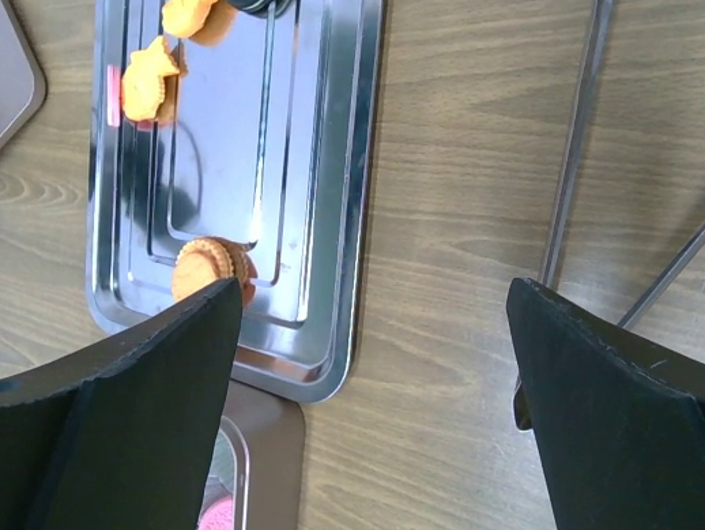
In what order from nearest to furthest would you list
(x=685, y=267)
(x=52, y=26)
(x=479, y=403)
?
(x=685, y=267) → (x=479, y=403) → (x=52, y=26)

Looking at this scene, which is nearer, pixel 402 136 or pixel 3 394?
pixel 3 394

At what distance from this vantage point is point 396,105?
301mm

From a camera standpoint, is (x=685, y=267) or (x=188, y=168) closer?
(x=685, y=267)

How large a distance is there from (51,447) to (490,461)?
0.822ft

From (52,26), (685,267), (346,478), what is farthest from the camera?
(52,26)

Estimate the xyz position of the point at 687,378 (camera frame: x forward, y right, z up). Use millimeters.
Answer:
(81, 52, -18)

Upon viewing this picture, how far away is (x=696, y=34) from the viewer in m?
0.222

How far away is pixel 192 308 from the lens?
0.406 feet

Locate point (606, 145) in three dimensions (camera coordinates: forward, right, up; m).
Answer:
(0.244, 0.120, 0.057)

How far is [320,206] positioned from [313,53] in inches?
3.77

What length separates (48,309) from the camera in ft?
1.619

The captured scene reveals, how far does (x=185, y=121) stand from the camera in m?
0.392

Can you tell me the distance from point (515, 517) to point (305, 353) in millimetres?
150

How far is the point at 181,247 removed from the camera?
398 mm

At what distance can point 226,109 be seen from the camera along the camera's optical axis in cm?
37.1

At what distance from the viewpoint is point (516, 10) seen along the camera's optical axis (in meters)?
0.263

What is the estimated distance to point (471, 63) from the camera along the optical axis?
0.277m

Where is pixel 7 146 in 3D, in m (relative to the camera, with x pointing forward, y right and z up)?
(0.523, -0.336, 0.116)

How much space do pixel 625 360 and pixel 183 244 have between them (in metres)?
0.354

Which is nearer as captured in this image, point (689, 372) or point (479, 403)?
point (689, 372)

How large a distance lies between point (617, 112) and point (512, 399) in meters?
0.150

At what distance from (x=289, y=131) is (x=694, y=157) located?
0.748 feet
